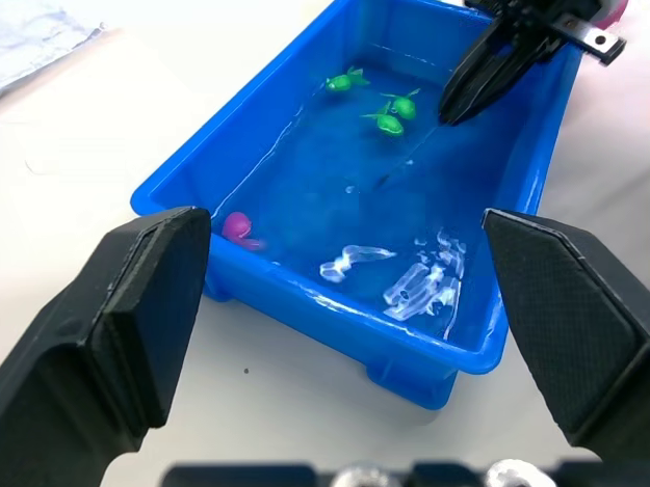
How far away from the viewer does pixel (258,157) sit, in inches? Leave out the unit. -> 11.0
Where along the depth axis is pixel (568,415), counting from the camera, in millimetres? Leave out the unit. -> 69
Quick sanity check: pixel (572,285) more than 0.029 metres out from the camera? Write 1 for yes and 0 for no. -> 1
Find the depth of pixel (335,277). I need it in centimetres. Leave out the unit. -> 24.0
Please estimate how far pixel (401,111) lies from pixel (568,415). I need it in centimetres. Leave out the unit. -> 27.6
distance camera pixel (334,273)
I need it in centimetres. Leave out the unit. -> 24.2
